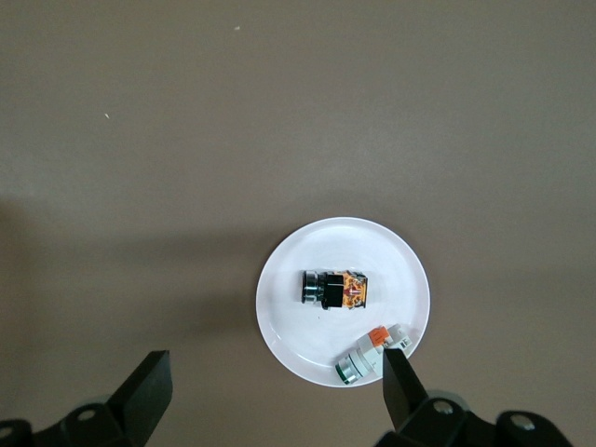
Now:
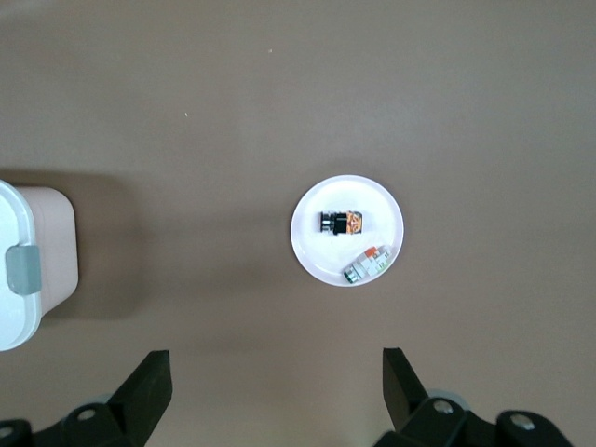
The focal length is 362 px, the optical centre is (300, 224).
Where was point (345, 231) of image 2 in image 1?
[339, 304]
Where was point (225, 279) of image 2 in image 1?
hidden
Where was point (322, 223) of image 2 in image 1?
[305, 288]
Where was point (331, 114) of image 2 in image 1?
[324, 124]
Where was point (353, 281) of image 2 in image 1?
[349, 381]
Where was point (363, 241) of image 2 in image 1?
[367, 318]
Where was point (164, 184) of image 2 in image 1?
[67, 218]
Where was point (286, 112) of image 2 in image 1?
[257, 118]
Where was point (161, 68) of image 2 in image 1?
[72, 45]
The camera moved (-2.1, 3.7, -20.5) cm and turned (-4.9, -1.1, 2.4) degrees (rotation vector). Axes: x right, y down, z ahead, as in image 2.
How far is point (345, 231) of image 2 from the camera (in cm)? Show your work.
In image 1: (339, 304)
Lens distortion: small
With the camera's turn undone = (339, 304) rotated by (4.9, 1.1, -2.4) degrees = (348, 270)
Shift in y = 270 - 231 = 39 px
Pixels from centre = 270 - 224 = 46 px
Depth = (focal length · move down - pixels from centre · move ahead) / shift = (362 · 3.7 - 46 · (-20.5)) / 39 = (1339.4 - (-943)) / 39 = 2282.4 / 39 = 58.5 cm
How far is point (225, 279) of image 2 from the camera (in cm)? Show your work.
In image 1: hidden, so can't triangulate
Depth ≈ 62.6 cm
